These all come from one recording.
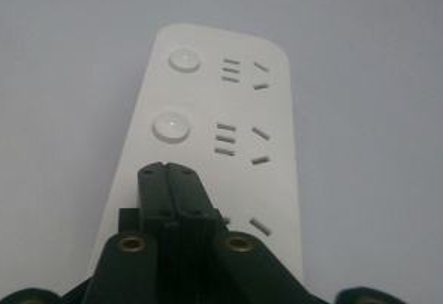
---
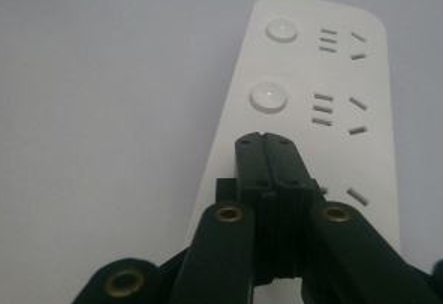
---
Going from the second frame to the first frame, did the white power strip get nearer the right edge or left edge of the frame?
left edge
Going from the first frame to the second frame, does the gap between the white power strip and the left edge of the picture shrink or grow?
grow
